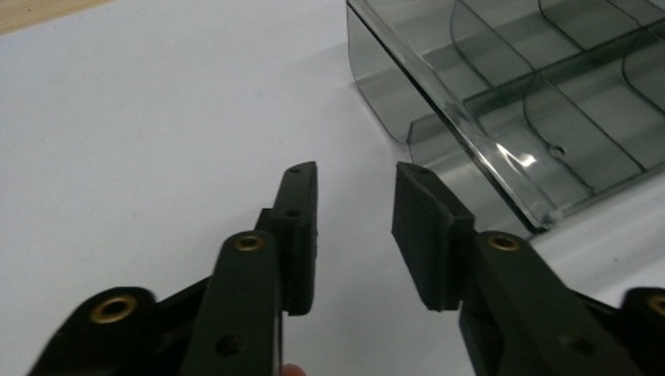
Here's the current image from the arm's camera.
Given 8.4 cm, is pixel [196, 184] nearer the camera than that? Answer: Nope.
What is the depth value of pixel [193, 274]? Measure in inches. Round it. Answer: 6 in.
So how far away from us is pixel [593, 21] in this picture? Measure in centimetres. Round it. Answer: 19 cm.
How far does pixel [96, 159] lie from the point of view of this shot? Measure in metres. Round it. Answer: 0.17 m.
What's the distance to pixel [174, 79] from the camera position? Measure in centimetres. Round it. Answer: 20 cm.
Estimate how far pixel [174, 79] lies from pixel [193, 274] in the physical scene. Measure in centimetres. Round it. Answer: 12 cm.
